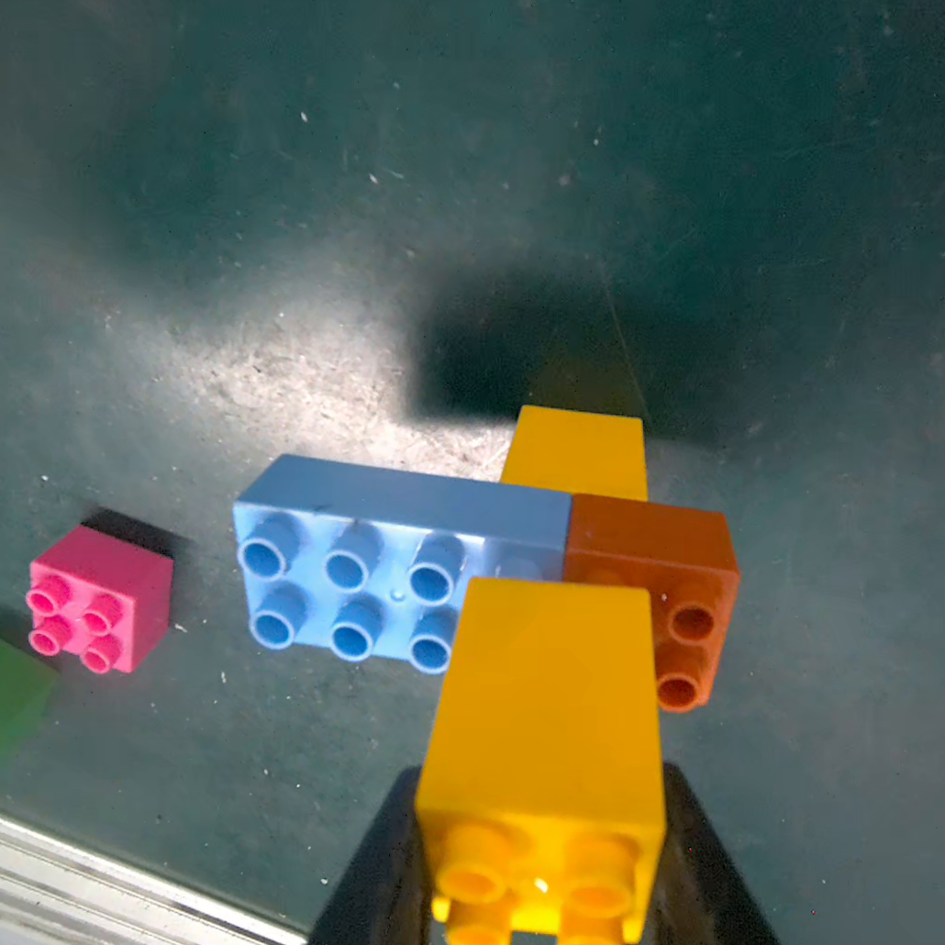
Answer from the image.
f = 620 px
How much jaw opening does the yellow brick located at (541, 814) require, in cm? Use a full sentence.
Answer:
The real-world width of the yellow brick located at (541, 814) is close to 3 cm.
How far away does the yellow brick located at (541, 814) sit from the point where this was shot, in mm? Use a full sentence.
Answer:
The estimated depth of the yellow brick located at (541, 814) from the camera is 72 mm.
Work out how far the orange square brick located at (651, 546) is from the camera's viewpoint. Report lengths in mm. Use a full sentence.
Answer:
In camera coordinates, the orange square brick located at (651, 546) has a depth of 107 mm.
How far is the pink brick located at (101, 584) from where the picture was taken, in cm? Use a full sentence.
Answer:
The pink brick located at (101, 584) has a depth from the camera of 19 cm.
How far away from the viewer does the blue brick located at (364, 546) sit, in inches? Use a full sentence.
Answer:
The distance from the camera to the blue brick located at (364, 546) is 4 in.
